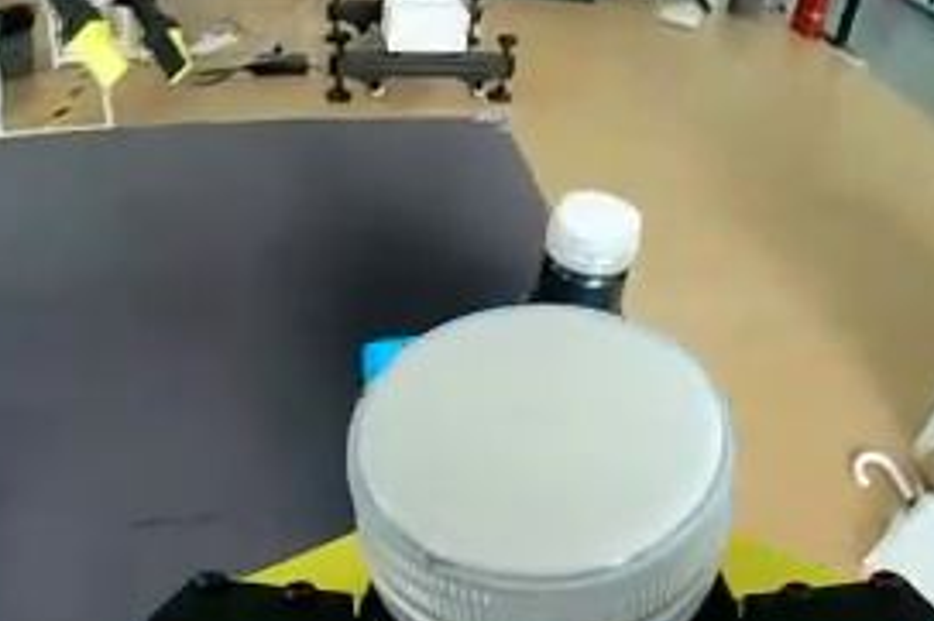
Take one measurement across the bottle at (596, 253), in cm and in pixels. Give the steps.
Physical size: about 3.8 cm
Opposite edges: (547, 241), (634, 263)
Size in the image = sqrt((634 - 547)^2 + (263 - 241)^2) = 90 px
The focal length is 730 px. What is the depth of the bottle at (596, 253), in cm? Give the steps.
Distance from the camera = focal length * physical size / size in the image = 730 * 3.8 / 90 = 30.8 cm
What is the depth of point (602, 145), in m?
2.53
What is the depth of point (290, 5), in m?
3.11
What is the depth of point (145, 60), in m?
2.46
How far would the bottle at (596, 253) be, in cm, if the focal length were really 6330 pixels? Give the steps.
Distance from the camera = focal length * physical size / size in the image = 6330 * 3.8 / 90 = 267.3 cm
